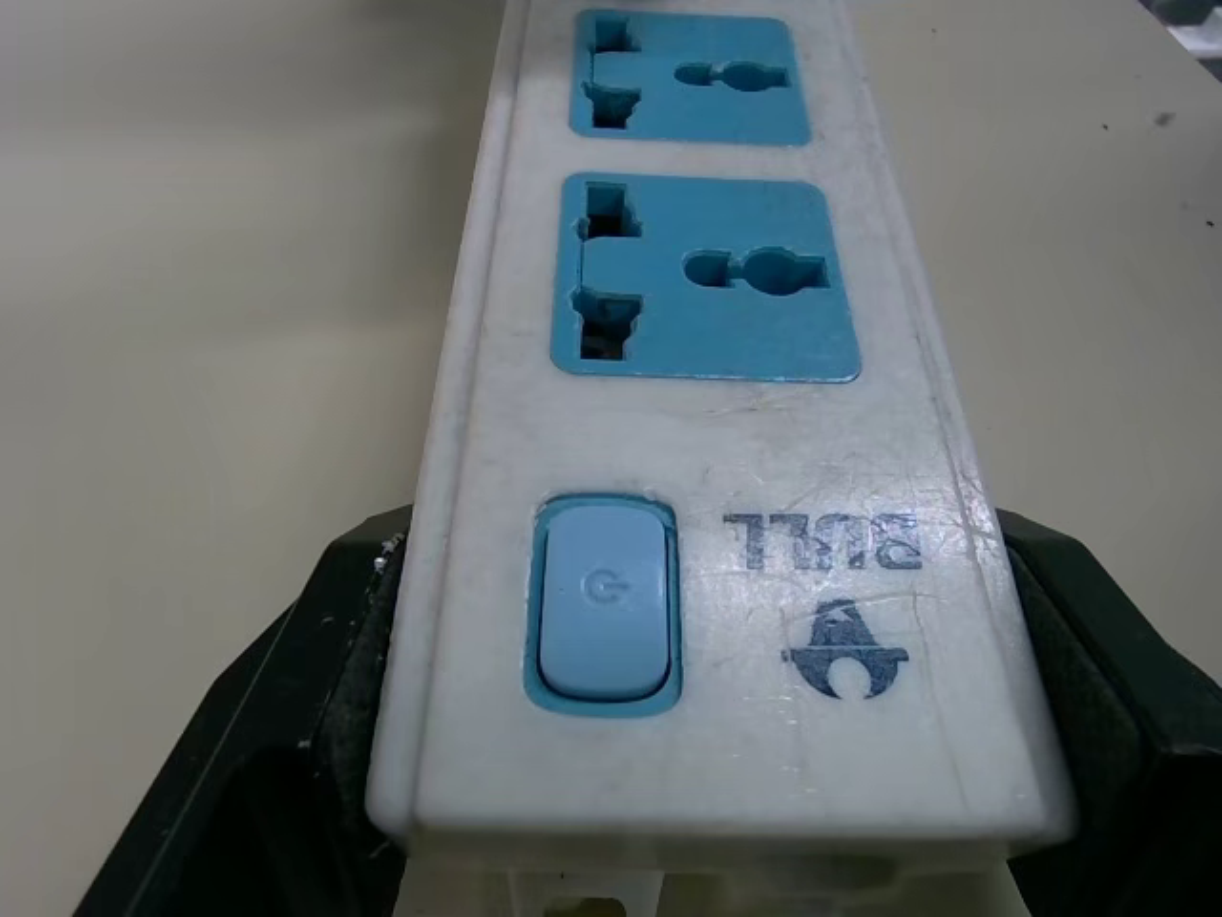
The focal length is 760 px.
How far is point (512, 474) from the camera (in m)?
0.072
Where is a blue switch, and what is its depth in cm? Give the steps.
Position in the image: (606, 627)
Edges: (604, 505), (604, 700)
Size in the image = 700 - 505 = 195 px
Physical size: about 1.8 cm
Distance from the camera = focal length * physical size / size in the image = 760 * 1.8 / 195 = 7.0 cm
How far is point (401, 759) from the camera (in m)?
0.060
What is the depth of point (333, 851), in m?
0.061
